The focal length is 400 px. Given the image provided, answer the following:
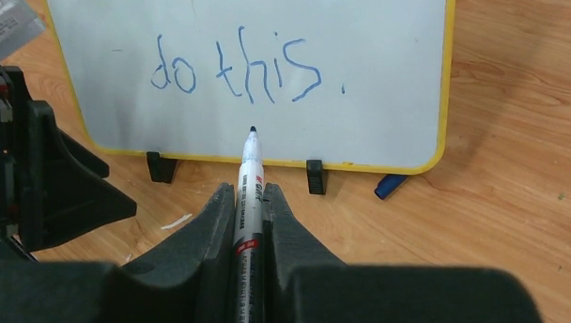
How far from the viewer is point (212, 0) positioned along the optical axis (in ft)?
0.988

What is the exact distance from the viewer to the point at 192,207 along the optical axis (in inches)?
15.45

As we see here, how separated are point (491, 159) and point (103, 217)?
1.032 feet

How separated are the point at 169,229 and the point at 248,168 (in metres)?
0.262

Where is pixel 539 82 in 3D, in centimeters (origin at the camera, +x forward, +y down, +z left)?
(35.8, -7.0, -22.2)

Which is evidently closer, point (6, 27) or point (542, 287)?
point (6, 27)

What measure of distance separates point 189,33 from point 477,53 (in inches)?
10.59

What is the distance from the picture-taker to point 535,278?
0.970 feet

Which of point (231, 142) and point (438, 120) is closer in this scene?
point (438, 120)

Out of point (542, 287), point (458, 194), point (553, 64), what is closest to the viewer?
point (542, 287)

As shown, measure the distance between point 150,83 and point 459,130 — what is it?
0.275 metres

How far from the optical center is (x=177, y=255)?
0.263ft

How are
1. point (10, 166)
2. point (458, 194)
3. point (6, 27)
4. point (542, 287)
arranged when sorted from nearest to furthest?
point (6, 27) < point (10, 166) < point (542, 287) < point (458, 194)

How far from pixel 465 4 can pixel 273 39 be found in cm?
23.3

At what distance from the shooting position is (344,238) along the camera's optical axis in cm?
34.2

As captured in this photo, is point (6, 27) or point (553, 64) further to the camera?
point (553, 64)

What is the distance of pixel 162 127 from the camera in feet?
1.214

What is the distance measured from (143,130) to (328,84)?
0.602ft

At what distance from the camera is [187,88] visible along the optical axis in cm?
34.4

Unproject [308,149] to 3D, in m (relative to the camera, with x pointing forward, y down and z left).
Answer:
(0.343, -0.010, -0.019)

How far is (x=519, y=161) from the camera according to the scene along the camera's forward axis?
33.3cm

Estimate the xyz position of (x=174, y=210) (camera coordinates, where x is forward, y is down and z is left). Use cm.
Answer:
(39.5, 4.8, 11.0)

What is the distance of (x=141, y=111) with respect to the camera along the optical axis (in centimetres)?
36.8
